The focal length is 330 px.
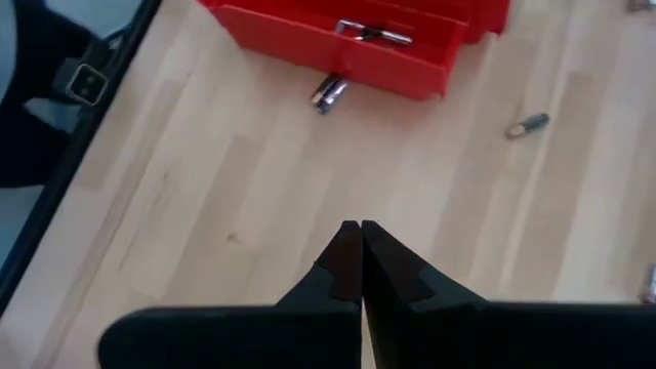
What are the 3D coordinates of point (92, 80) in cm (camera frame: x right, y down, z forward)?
(-30.7, -13.5, 43.4)

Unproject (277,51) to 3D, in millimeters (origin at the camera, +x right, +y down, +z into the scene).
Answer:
(-64, -170, 430)

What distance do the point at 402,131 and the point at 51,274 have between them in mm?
480

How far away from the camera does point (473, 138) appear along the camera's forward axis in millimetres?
414

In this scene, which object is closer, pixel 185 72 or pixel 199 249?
pixel 199 249

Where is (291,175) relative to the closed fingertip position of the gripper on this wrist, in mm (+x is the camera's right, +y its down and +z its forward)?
(-54, -28, 312)

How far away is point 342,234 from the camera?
94 millimetres

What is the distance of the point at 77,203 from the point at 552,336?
21.00 inches

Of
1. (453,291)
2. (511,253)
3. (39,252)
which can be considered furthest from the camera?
(39,252)

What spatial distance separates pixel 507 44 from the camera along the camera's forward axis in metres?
0.435

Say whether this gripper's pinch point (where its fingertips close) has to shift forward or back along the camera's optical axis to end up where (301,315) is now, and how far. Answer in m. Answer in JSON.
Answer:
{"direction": "back", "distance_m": 0.074}

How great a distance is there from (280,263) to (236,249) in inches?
2.27

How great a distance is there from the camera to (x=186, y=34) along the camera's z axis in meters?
0.475

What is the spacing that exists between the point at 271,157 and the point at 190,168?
0.107 metres

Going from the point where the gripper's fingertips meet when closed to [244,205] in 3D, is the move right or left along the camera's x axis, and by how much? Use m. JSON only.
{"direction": "left", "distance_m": 0.113}

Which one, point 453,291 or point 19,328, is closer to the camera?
point 453,291

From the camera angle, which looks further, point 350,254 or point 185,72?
point 185,72

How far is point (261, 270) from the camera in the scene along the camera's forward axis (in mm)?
402

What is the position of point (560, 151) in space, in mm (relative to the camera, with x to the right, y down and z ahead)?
(284, -40, 403)

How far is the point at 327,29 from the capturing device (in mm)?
454

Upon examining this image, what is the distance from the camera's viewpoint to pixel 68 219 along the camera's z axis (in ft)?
1.418

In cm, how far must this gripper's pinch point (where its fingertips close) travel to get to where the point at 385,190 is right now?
30.7

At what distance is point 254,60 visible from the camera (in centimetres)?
45.8

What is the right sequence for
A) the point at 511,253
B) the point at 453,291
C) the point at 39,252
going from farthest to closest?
1. the point at 39,252
2. the point at 511,253
3. the point at 453,291

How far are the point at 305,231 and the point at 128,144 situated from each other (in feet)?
0.882

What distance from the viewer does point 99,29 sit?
0.454m

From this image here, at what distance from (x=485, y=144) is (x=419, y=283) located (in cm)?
39.5
